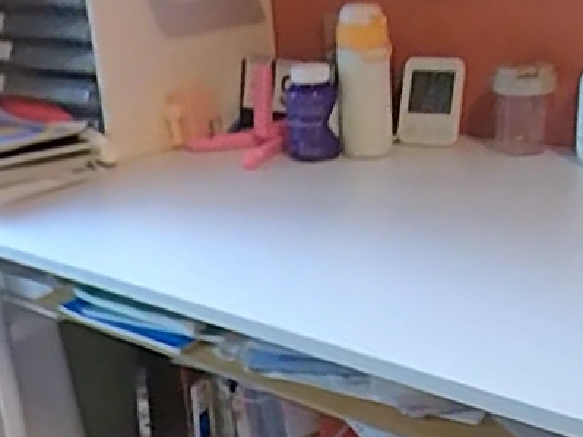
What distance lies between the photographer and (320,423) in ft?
4.062

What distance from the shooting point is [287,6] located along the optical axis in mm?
1324

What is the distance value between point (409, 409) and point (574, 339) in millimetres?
354

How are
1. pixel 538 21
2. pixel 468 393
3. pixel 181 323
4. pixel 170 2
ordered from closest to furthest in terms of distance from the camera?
pixel 468 393 → pixel 181 323 → pixel 538 21 → pixel 170 2

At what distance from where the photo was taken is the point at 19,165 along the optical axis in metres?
1.064

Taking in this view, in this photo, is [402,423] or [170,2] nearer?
[402,423]

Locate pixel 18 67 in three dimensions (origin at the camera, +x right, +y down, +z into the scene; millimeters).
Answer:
(-394, -218, 1235)

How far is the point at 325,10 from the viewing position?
1.254m

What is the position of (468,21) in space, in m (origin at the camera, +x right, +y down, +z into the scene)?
(0.242, -0.270, 1.116)

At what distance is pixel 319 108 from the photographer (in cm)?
106.3

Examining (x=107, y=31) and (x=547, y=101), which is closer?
(x=547, y=101)

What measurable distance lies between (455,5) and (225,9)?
1.088ft

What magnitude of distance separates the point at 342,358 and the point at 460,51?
0.718 m

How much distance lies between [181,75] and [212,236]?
9.82 inches

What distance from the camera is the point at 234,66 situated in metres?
1.293

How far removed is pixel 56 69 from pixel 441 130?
21.38 inches

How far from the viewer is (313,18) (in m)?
1.287

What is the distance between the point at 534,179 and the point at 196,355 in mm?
465

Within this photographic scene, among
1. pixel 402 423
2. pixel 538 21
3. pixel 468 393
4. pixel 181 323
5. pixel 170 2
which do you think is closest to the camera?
pixel 468 393

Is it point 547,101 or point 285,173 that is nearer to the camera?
point 547,101

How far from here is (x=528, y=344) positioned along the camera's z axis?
105.6cm

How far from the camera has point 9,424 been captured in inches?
53.84

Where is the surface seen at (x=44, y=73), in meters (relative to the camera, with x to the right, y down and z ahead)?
(-0.347, -0.205, 1.202)
